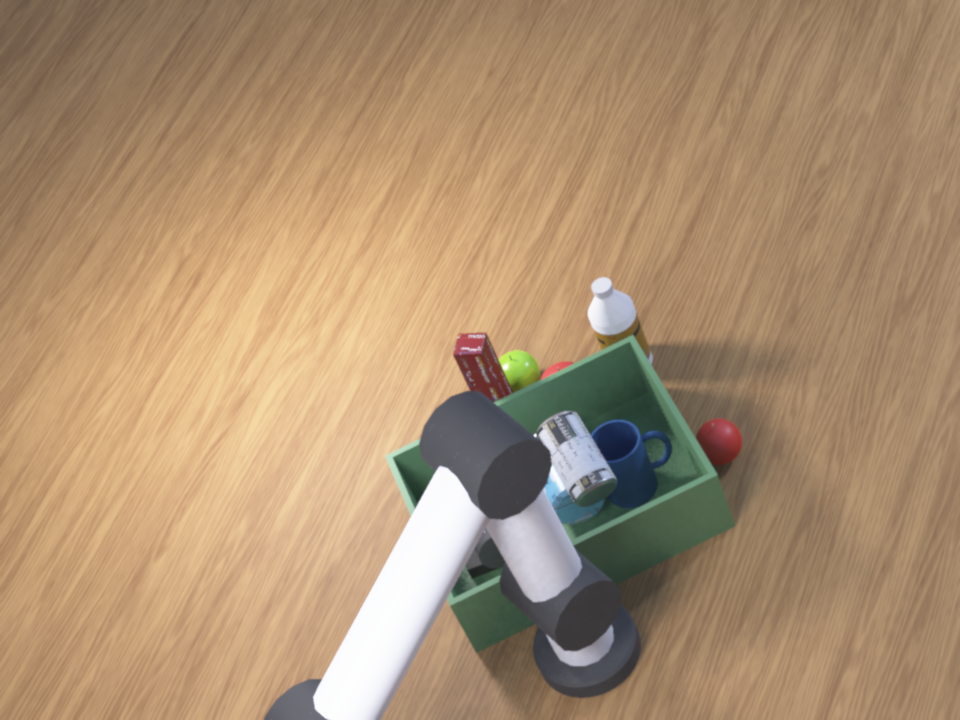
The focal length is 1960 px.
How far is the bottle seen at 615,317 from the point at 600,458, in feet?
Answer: 0.9 ft
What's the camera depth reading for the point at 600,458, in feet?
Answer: 8.8 ft
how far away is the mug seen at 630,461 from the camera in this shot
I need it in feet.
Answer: 8.9 ft
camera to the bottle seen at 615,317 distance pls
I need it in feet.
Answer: 9.4 ft
